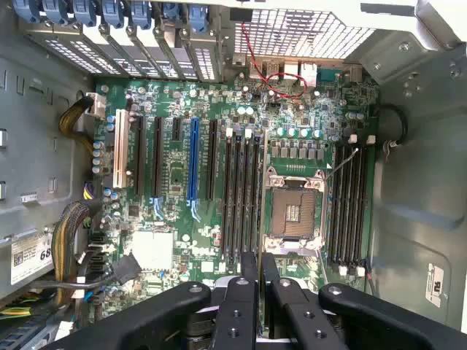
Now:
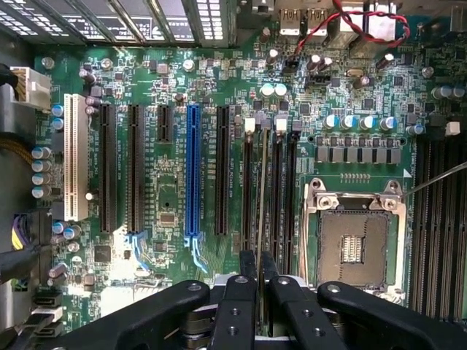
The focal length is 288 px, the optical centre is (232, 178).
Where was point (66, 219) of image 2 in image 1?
[114, 186]
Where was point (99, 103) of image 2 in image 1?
[136, 115]
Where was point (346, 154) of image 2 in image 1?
[289, 152]
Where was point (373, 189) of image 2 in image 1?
[307, 175]
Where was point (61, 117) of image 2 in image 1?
[112, 123]
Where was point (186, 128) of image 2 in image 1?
[190, 132]
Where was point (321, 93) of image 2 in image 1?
[276, 113]
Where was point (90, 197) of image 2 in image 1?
[129, 173]
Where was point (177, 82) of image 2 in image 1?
[185, 103]
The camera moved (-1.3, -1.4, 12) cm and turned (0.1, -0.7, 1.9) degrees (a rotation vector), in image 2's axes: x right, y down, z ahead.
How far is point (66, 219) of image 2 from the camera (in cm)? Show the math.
Match in image 1: (114, 186)
Lens distortion: small
With the camera's turn undone = (114, 186) rotated by (-0.1, 0.7, -1.9) degrees = (118, 190)
Parallax in x = 118 - 66 = 52 px
Pixels from centre = 118 - 232 = -114 px
Depth = (focal length · move right - pixels from centre · move ahead) / parallax = (288 · (-1.3) - (-114) · 12) / 52 = (-374.4 - (-1368)) / 52 = 993.6 / 52 = 19.1 cm
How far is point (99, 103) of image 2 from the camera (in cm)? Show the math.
Match in image 1: (136, 115)
Lens distortion: small
With the camera's turn undone = (136, 115) rotated by (-0.1, 0.7, -1.9) degrees = (138, 119)
Parallax in x = 138 - 99 = 39 px
Pixels from centre = 138 - 232 = -94 px
Depth = (focal length · move right - pixels from centre · move ahead) / parallax = (288 · (-1.3) - (-94) · 12) / 39 = (-374.4 - (-1128)) / 39 = 753.6 / 39 = 19.3 cm
